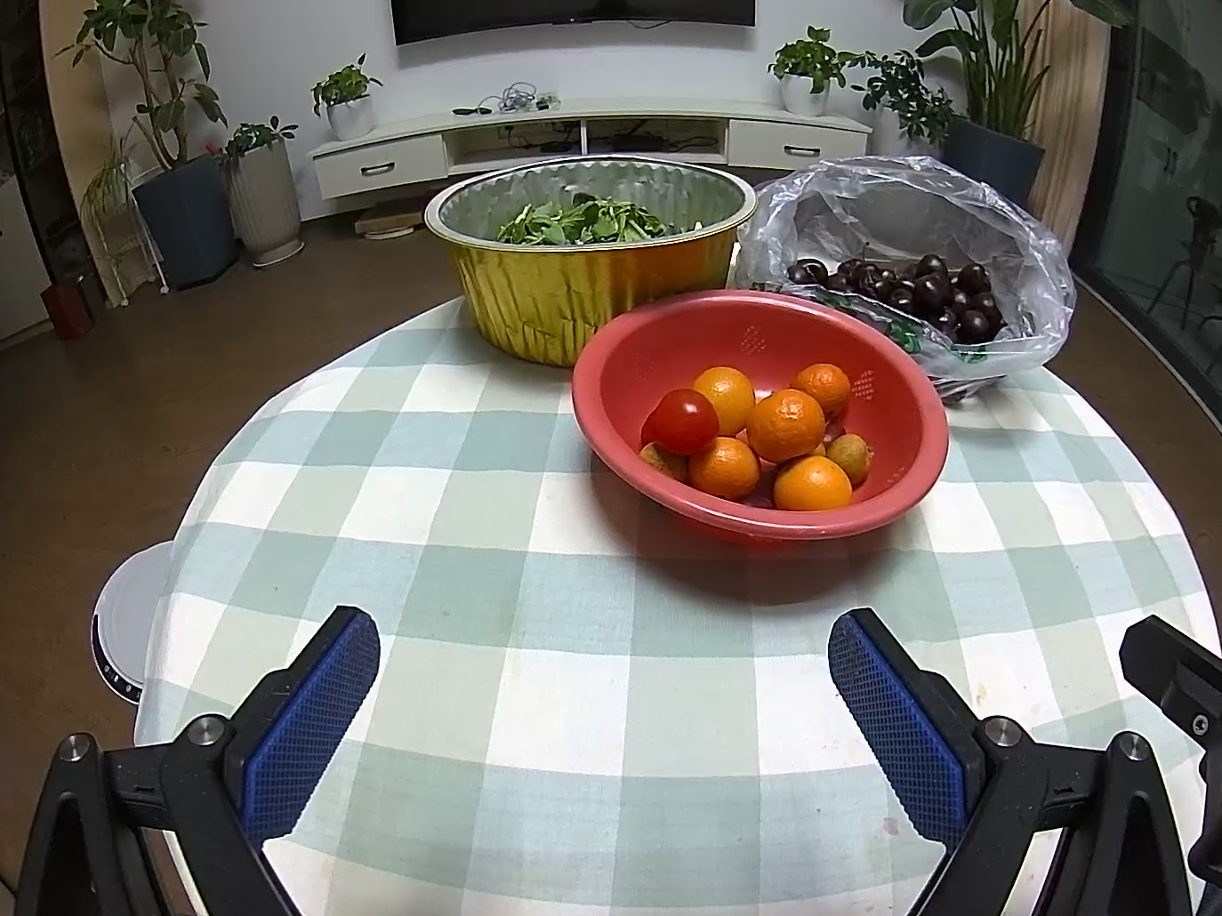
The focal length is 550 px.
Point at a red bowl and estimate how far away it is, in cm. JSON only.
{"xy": [904, 386], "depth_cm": 27.1}
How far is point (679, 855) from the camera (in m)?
0.160
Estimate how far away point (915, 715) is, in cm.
7.1
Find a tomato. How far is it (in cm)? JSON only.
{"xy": [679, 421], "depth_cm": 25.2}
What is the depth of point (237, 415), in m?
1.177
